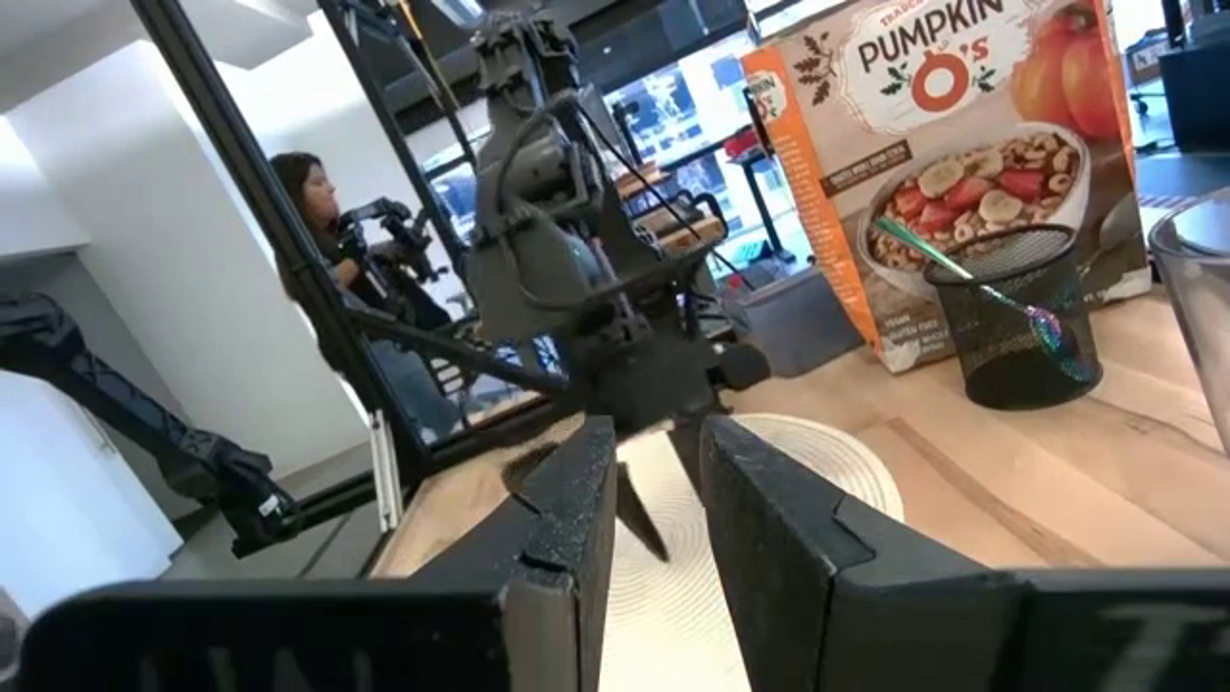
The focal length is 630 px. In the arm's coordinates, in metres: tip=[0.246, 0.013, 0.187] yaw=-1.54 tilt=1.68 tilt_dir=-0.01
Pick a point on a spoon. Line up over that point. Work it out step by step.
Spoon: at (981, 279)
Going straight down, the gripper lands: below the picture
Error right in the picture ≈ 0.194 m
Error up in the picture ≈ 0.285 m
Picture right, in the arm's axes = (cos(yaw), sin(yaw)) = (cos(-1.54), sin(-1.54)) = (0.031, -1.000)
Picture up, in the arm's axes = (-sin(yaw), cos(yaw)) = (1.000, 0.031)
Move = error right · picture right + error up · picture up = 0.194 · (0.031, -1.000) + 0.285 · (1.000, 0.031) = (0.291, -0.185) m
Goal = tip + move = (0.246, 0.013) + (0.291, -0.185) = (0.537, -0.172) m
Distance to move = √(0.291² + (-0.185)²) = 0.345 m
Already lined up (within 0.02 m)? 0.345 ≥ 0.02, so no
